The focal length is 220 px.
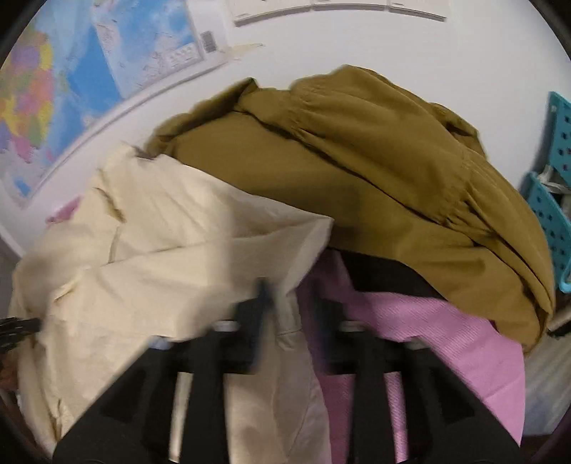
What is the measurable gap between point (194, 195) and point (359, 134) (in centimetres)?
12.3

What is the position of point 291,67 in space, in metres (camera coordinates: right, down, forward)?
(0.006, -0.215, 0.226)

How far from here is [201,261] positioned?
13.8 centimetres

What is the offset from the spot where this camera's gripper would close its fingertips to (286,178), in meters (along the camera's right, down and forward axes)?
(-0.001, -0.077, 0.021)

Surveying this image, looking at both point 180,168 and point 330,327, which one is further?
point 180,168

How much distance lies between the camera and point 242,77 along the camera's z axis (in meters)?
0.23

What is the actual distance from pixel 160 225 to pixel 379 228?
159 mm

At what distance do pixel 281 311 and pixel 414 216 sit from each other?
3.96 inches

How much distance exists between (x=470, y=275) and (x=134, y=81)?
443mm

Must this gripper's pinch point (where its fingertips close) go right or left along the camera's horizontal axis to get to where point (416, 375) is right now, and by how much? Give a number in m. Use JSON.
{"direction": "right", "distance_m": 0.041}

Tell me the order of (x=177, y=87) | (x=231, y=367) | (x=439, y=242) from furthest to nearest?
(x=177, y=87), (x=439, y=242), (x=231, y=367)

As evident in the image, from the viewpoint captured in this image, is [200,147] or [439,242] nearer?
[439,242]

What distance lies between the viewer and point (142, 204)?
16.6 cm

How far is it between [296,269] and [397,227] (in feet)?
0.22

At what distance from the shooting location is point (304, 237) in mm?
121

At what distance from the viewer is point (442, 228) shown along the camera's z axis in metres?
0.12

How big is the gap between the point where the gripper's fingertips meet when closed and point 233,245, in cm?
4.6

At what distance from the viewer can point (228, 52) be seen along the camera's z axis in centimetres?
20.7

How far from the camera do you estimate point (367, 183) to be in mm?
141

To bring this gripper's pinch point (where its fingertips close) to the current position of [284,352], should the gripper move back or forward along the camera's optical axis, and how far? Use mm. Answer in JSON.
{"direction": "back", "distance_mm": 24}

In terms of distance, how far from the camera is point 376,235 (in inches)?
5.14

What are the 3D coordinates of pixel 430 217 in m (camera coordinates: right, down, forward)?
(0.092, -0.013, 0.123)

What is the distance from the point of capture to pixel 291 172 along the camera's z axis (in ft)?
0.50

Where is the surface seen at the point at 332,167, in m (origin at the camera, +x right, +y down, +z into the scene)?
(0.032, -0.049, 0.149)

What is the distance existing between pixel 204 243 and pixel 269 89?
15.6cm

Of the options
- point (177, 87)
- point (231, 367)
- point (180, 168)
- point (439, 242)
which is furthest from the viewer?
point (177, 87)

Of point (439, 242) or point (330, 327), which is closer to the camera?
point (330, 327)
